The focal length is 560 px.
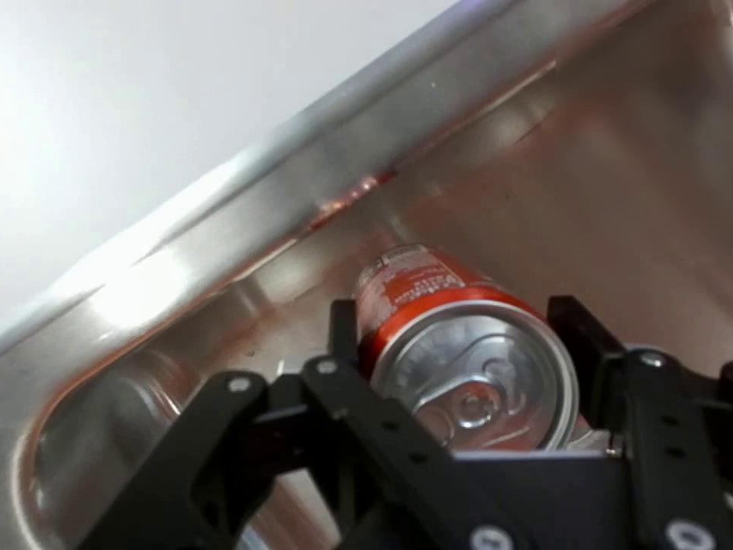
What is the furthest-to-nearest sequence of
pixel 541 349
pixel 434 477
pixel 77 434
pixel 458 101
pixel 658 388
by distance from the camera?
pixel 77 434, pixel 458 101, pixel 541 349, pixel 658 388, pixel 434 477

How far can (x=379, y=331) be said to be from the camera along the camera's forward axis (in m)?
0.145

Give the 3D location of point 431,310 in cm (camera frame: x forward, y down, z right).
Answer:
(13.9, 0.9, 1.6)

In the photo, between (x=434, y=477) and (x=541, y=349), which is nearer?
(x=434, y=477)

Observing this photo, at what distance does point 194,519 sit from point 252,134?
132 millimetres

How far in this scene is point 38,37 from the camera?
0.175m

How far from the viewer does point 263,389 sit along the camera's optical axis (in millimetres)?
116

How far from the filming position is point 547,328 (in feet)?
0.467

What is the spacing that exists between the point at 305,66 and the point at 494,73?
0.060 meters

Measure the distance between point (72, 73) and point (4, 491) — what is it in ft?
0.471

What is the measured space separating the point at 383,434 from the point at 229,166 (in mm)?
116

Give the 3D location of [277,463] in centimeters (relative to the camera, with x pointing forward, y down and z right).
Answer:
(11.8, 4.0, -1.9)

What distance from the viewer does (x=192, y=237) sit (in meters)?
0.183

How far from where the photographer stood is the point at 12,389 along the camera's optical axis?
0.605 feet

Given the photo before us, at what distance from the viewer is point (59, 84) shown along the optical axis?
7.01 inches

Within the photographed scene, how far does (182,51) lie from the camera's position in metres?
0.179

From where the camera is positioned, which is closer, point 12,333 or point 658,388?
point 658,388

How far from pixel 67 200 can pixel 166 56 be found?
58mm

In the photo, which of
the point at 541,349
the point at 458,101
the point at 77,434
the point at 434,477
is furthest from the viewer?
the point at 77,434

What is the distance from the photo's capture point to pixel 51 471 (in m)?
0.197

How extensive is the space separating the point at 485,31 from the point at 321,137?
0.058 meters

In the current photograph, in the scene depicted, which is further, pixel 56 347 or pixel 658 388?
pixel 56 347

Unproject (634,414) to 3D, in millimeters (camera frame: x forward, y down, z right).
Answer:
(101, 25, 48)
